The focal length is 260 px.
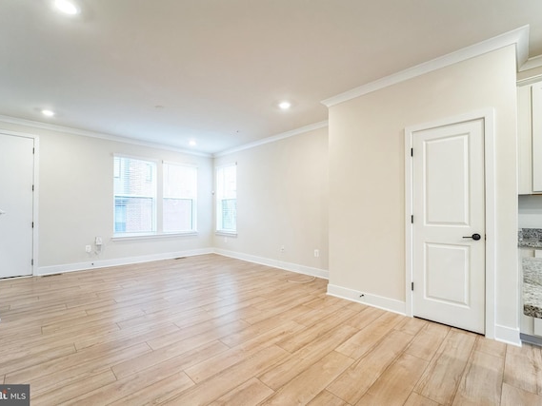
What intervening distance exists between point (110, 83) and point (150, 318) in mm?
2733

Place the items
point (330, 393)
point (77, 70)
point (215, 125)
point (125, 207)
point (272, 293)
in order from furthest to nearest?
point (125, 207), point (215, 125), point (272, 293), point (77, 70), point (330, 393)

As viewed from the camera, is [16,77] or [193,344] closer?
[193,344]

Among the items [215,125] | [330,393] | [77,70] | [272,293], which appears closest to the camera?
[330,393]

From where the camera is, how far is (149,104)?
3.64 metres

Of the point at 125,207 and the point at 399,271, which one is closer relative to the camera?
the point at 399,271

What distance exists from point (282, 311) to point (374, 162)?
2.04m

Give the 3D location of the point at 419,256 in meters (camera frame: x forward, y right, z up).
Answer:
(2.71, 1.55, -0.56)

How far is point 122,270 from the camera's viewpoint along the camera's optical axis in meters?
4.82

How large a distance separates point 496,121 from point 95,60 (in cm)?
382

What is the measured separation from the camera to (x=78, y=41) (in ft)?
7.46

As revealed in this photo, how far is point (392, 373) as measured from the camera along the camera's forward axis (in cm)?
184

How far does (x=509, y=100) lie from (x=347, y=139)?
1534 millimetres

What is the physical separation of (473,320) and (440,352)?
0.57 metres

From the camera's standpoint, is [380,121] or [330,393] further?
[380,121]

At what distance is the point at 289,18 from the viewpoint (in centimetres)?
202

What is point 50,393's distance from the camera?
161 centimetres

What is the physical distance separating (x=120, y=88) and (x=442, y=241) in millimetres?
4032

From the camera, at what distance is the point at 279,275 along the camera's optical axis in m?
4.55

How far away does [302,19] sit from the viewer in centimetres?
203

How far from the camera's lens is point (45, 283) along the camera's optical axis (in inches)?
155

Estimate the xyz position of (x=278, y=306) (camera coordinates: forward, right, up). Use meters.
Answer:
(3.08, 0.09, -1.24)

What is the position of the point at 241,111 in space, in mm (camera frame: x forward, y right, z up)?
(3935, -453, 1396)
